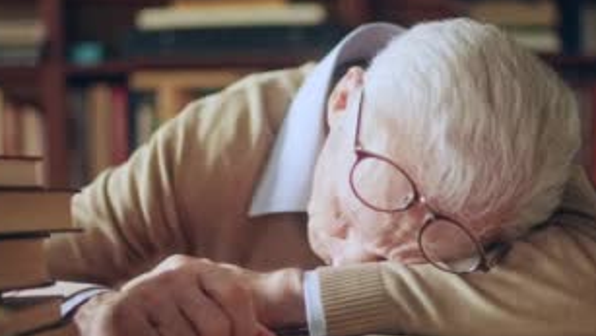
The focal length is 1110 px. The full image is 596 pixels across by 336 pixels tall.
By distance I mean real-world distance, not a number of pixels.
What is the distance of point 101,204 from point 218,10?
4.63 feet

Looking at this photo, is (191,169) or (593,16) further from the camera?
(593,16)

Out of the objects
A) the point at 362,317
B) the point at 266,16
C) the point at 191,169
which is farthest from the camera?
the point at 266,16

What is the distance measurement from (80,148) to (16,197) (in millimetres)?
2391

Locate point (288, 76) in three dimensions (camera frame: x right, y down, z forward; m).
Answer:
(-0.01, -0.14, 1.76)

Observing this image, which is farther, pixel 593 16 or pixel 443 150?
pixel 593 16

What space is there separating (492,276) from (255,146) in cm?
62

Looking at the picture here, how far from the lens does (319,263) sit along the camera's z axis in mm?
1548

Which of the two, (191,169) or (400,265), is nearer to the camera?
(400,265)

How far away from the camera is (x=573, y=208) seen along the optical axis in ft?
3.97

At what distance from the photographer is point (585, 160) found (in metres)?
3.13

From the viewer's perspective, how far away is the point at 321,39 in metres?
3.00

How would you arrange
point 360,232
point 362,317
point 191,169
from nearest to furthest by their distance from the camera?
point 362,317
point 360,232
point 191,169

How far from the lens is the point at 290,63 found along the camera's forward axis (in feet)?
9.87

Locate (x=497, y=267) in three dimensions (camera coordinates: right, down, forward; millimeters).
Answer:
(199, 98, 1097)

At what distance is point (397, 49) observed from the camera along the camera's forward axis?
4.06 ft

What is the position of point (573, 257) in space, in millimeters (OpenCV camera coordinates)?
(276, 89, 1100)

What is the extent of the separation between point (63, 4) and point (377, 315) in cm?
226

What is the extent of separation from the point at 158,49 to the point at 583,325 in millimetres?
2141

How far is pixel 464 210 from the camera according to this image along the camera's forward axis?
1094 millimetres

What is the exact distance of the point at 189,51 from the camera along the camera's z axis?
3.01m

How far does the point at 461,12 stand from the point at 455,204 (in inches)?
83.2

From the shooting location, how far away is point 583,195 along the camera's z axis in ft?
4.15
